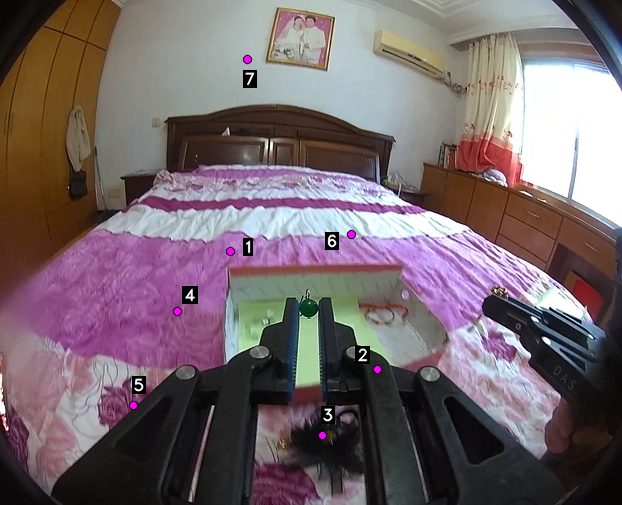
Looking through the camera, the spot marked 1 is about 507 mm away.
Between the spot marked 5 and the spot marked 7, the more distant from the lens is the spot marked 7.
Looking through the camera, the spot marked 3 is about 159 mm away.
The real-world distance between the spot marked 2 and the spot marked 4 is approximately 338 mm.
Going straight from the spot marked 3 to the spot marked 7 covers 2292 mm.
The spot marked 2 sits 66 mm from the camera.
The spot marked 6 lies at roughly 731 mm from the camera.
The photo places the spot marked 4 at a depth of 317 mm.
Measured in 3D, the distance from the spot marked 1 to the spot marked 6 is 384 mm.
